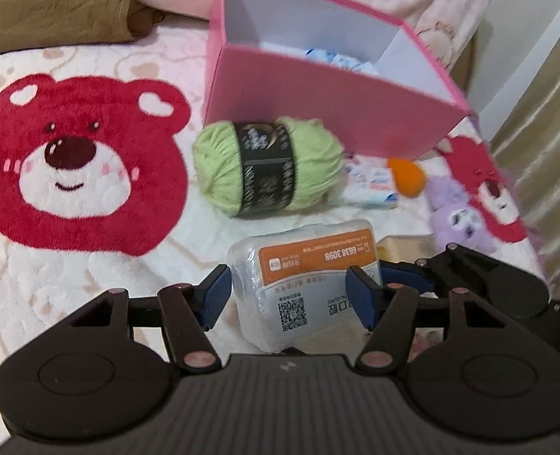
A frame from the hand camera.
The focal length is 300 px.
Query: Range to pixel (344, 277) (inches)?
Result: The camera is 6.3 in from pixel (344, 277).
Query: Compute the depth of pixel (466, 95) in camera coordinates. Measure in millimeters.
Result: Somewhere near 696 mm.
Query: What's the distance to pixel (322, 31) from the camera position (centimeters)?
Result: 37.0 cm from the camera.
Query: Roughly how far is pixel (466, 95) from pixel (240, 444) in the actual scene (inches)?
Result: The distance is about 37.5 in.
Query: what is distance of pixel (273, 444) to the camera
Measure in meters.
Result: Pixel (273, 444) sits about 0.042 m away.
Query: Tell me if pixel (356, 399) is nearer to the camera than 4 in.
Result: yes
